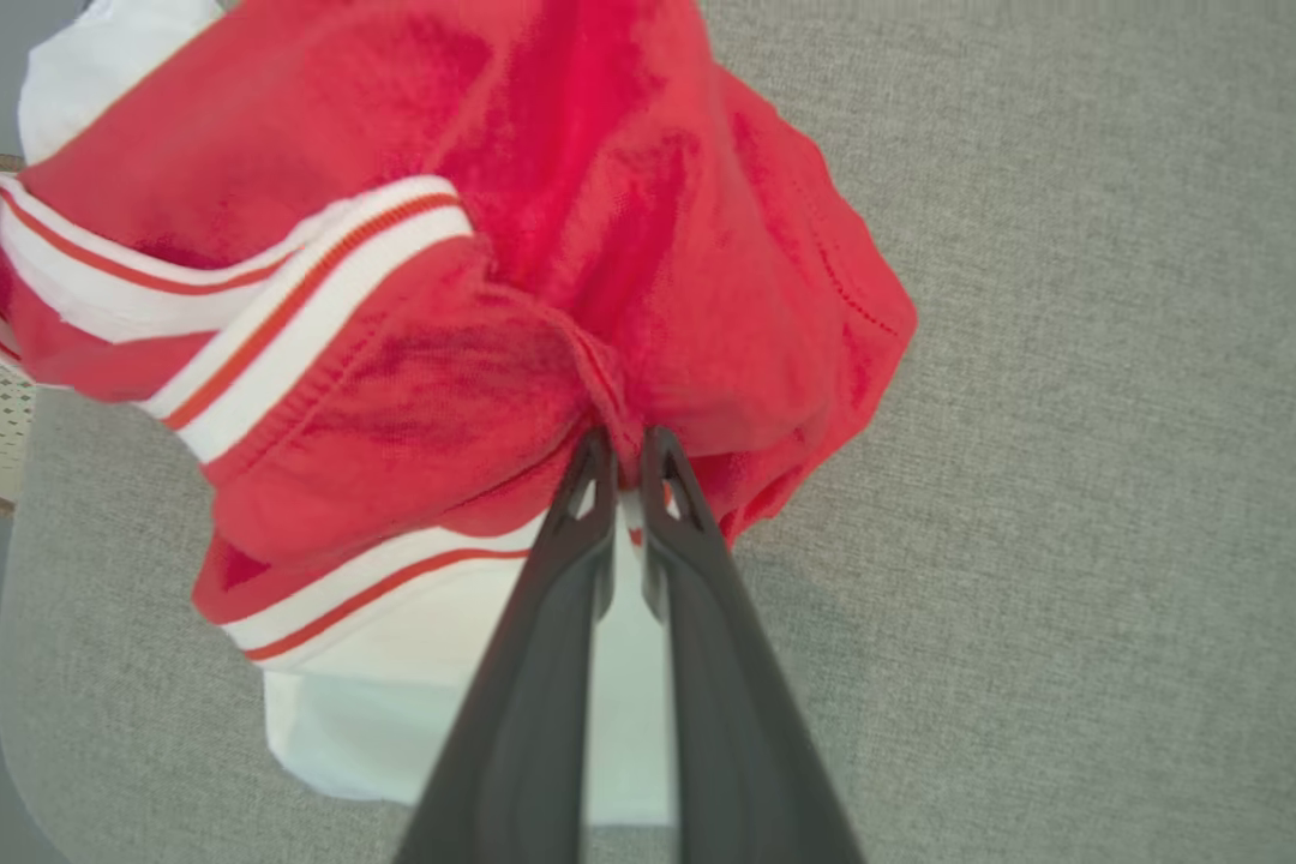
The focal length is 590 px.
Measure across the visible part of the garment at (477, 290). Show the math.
Physical size ≈ 15.0 cm
Edge pixels: (211, 482), (753, 92)
Size in the image = sqrt((753 - 211)^2 + (482 - 92)^2) = 668 px
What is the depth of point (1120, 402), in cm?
15.9
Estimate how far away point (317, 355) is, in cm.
10.6
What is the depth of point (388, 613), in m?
0.14
